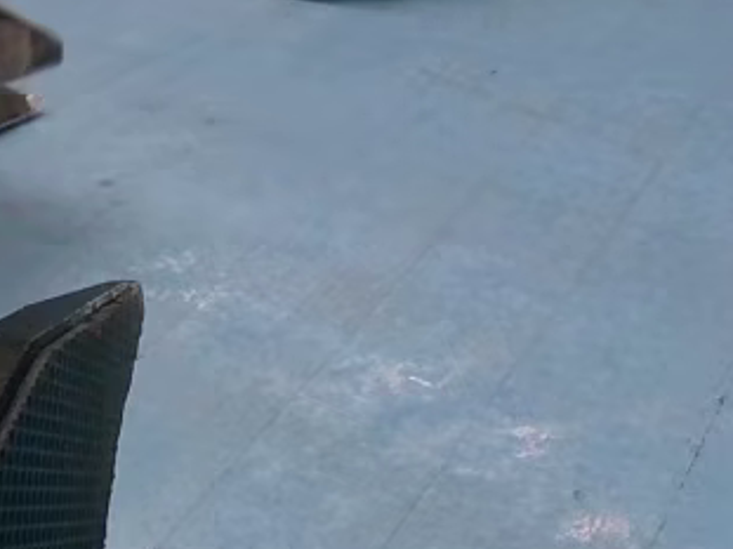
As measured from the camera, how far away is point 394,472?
0.167 metres

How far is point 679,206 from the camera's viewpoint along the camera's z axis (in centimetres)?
20.7

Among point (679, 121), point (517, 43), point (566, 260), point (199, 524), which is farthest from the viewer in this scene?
point (517, 43)

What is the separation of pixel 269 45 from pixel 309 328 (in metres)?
0.127

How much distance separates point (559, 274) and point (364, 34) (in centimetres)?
12.5

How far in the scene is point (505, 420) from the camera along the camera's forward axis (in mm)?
171

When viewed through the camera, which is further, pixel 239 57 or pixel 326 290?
pixel 239 57

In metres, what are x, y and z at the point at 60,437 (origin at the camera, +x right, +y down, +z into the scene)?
(-0.026, 0.014, 0.080)

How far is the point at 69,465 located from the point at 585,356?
119 millimetres

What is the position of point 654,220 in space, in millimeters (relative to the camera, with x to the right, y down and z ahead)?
(63, -12, 205)

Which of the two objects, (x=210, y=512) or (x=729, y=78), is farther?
(x=729, y=78)

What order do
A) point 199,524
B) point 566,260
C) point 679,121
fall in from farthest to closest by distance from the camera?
point 679,121, point 566,260, point 199,524

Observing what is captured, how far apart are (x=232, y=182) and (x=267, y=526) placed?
10.3cm

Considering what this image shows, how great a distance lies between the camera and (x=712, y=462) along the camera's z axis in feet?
0.518

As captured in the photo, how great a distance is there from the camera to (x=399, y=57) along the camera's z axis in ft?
0.901

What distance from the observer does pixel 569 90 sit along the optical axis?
0.817 ft

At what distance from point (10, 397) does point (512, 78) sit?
0.677 ft

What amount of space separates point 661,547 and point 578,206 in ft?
0.286

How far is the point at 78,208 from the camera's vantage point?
24.0 cm

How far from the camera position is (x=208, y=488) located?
0.558ft

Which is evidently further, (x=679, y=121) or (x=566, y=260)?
(x=679, y=121)

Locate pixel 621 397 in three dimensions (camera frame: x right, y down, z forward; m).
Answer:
(0.046, 0.022, 0.171)

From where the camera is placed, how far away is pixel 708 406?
0.166m
